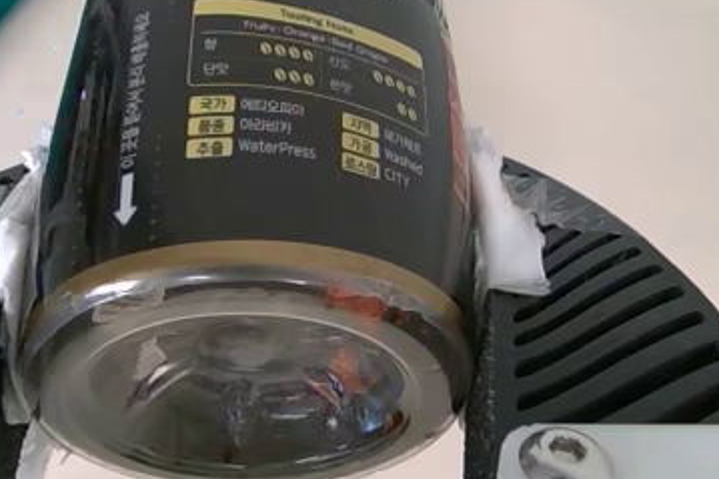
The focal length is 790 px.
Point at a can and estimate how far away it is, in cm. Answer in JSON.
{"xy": [247, 321], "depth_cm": 8.8}
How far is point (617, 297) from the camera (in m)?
0.086
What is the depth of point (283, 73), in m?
0.095
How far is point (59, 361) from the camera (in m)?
0.089
